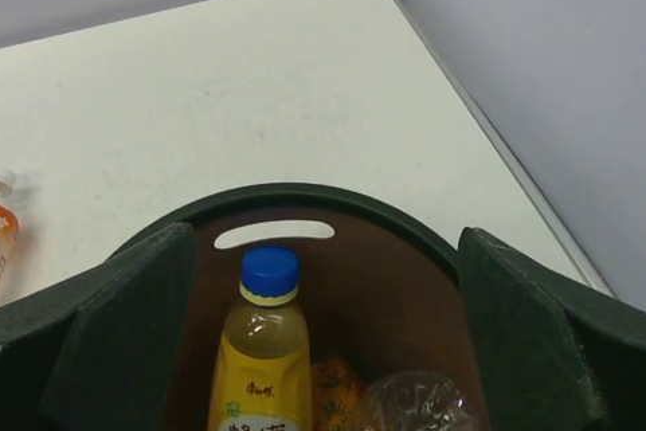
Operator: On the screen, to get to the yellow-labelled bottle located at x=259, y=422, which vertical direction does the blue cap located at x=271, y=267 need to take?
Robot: down
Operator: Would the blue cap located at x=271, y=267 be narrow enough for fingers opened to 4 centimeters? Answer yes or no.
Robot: yes
